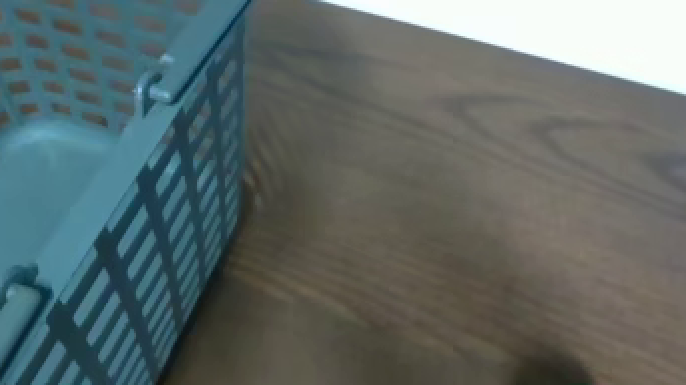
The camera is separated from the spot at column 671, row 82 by 66 cm.
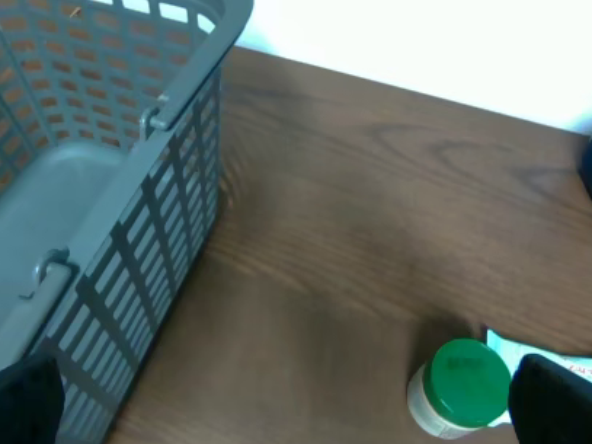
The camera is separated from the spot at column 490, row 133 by 64 cm.
